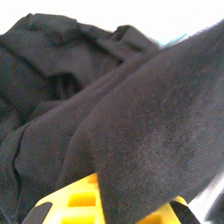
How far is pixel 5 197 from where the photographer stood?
5.90 inches

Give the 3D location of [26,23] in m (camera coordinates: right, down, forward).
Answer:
(-0.140, -0.145, 0.295)

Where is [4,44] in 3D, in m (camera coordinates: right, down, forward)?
(-0.129, -0.081, 0.215)

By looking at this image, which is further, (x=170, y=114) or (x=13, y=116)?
(x=13, y=116)

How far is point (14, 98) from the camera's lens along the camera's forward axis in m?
0.218

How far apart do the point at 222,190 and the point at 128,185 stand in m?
0.470

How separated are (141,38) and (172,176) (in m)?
0.386

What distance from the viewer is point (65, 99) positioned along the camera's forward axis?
0.256 metres

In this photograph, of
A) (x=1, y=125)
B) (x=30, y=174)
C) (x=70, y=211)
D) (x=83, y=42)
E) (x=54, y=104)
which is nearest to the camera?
(x=70, y=211)

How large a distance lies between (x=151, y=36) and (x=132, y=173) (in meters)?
0.485

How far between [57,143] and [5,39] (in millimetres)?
161

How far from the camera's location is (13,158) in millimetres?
148

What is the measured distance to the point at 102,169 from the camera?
6.9cm

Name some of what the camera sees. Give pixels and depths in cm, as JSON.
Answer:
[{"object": "black cloth", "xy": [158, 121], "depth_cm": 6.7}]

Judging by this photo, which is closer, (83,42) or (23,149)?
(23,149)

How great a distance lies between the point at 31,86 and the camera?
23.3cm

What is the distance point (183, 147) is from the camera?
6.3 cm

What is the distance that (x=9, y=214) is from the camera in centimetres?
14.9
